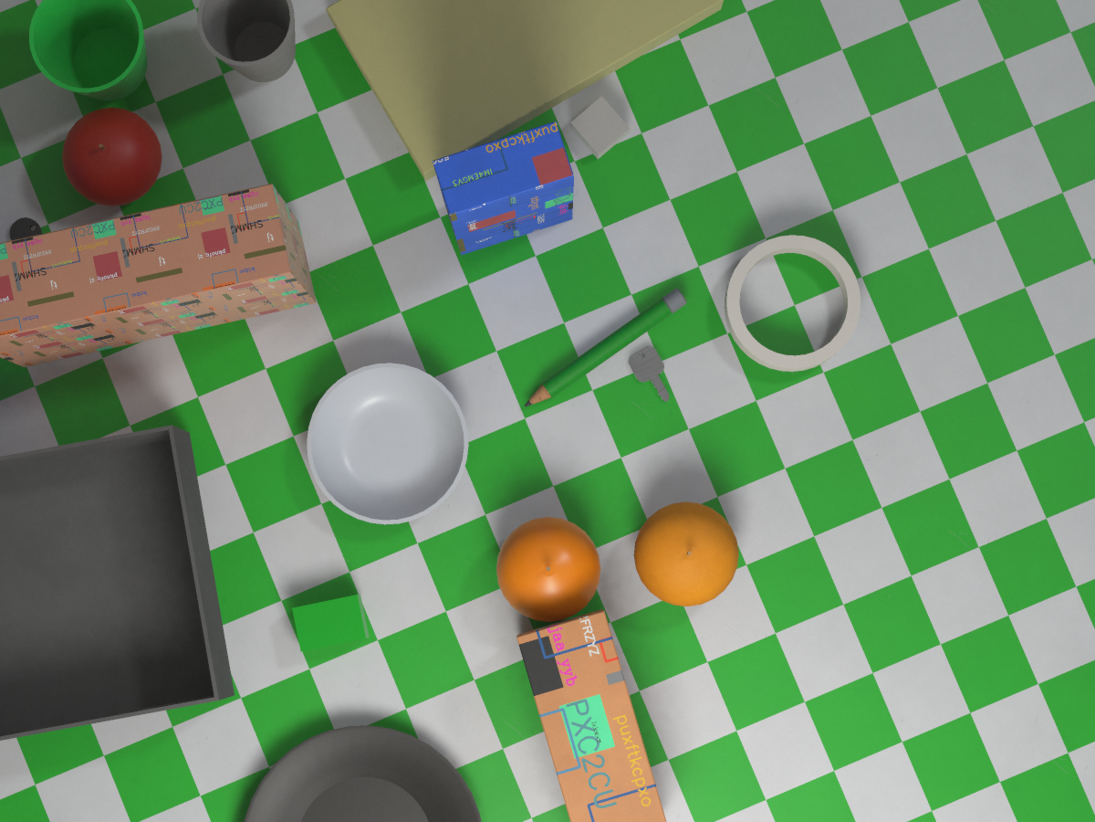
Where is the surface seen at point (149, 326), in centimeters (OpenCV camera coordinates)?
(-27.2, -5.8, 161.1)

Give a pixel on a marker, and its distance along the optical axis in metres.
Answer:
(609, 346), 1.661 metres

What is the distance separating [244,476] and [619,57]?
397 mm

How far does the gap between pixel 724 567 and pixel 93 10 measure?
23.18 inches

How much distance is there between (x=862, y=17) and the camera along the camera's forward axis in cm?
169.1

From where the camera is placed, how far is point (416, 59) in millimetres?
1660

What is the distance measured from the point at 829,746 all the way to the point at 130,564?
507mm

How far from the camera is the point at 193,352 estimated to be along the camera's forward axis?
1.675 m

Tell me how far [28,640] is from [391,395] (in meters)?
0.308

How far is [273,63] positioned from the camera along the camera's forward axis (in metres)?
1.615

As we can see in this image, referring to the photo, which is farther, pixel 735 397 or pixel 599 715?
pixel 735 397

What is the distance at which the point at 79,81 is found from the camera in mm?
1683

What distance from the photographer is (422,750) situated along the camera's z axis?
5.364 feet

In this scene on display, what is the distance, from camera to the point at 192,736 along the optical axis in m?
1.655

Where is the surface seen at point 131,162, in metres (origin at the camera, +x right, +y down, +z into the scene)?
(-0.287, -0.172, 1.627)

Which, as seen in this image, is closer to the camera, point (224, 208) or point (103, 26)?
point (224, 208)

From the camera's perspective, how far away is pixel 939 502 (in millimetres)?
1665
